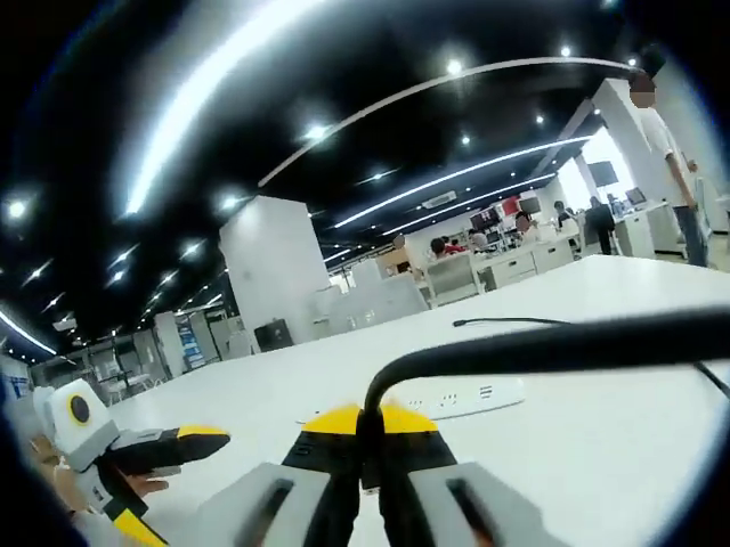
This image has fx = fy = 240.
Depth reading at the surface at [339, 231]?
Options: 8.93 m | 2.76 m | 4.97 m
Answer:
4.97 m
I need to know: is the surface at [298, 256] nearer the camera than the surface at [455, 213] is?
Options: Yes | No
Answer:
Yes
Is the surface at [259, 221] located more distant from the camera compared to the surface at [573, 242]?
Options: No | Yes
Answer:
Yes
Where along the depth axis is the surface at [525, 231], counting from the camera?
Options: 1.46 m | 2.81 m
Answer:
2.81 m
